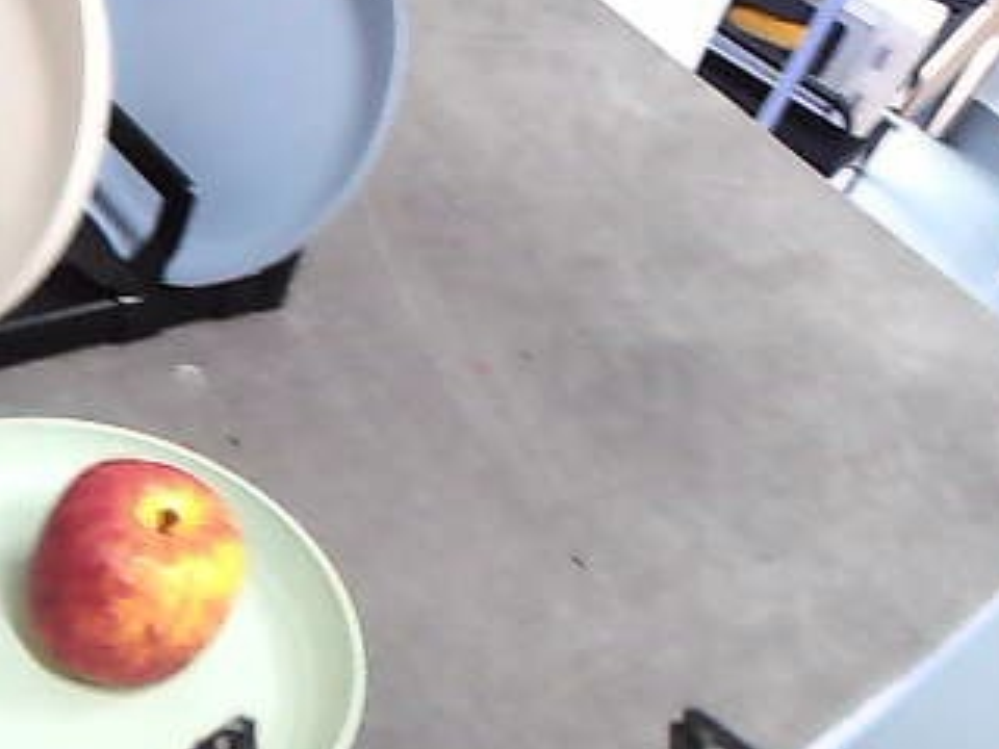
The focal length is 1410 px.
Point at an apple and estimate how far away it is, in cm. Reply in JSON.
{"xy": [142, 553], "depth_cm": 47.1}
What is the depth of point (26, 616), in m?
0.51
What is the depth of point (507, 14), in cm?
107.5
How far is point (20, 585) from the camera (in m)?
0.52
